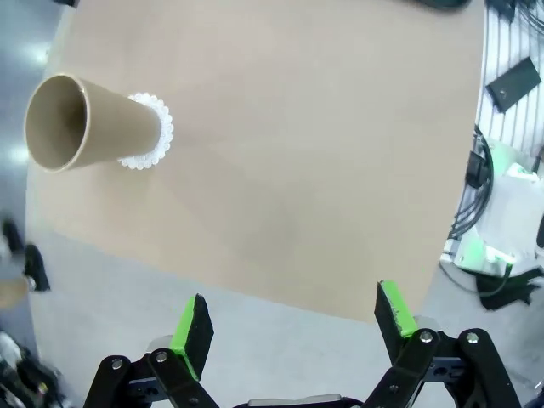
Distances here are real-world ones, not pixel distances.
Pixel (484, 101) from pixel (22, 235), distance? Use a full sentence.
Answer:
Pixel (484, 101) and pixel (22, 235) sit about 86.4 in from each other.
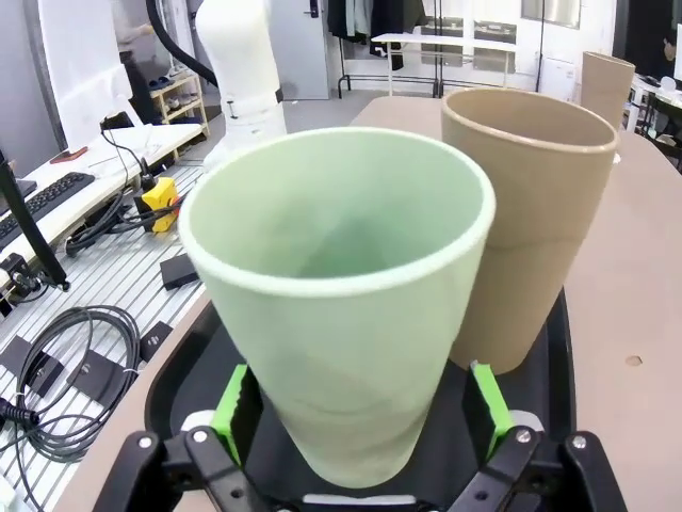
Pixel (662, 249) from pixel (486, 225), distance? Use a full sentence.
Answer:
Pixel (662, 249) and pixel (486, 225) sit about 15.1 in from each other.
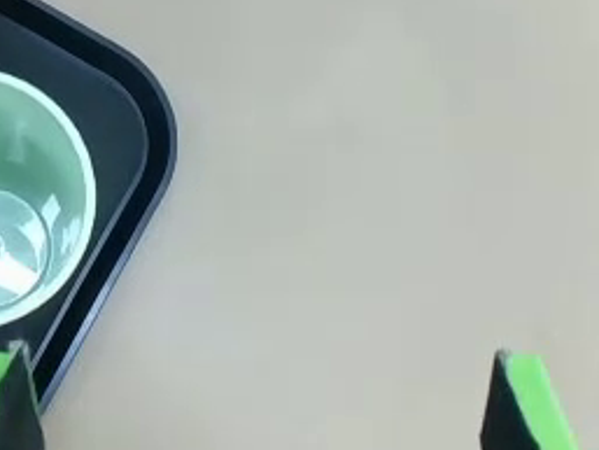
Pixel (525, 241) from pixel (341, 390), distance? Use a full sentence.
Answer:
Pixel (525, 241) and pixel (341, 390) sit about 5.9 in from each other.
